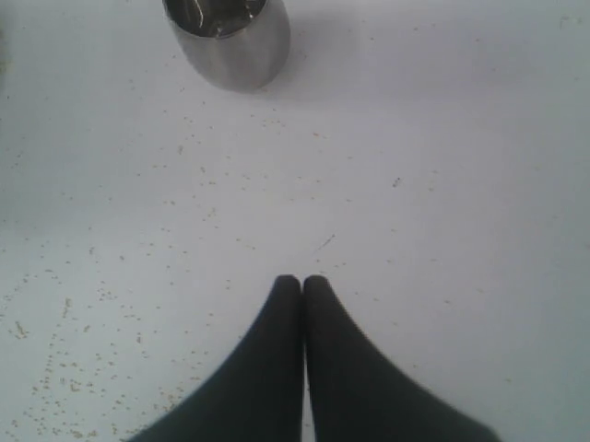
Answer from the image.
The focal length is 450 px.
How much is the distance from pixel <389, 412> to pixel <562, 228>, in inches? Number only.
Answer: 10.3
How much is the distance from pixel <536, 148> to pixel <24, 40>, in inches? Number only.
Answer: 15.4
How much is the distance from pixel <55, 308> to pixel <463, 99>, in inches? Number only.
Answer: 12.1
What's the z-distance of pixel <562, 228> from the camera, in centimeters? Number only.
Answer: 27.9
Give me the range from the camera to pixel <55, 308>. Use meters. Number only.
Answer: 0.308
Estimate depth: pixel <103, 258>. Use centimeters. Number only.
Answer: 31.3
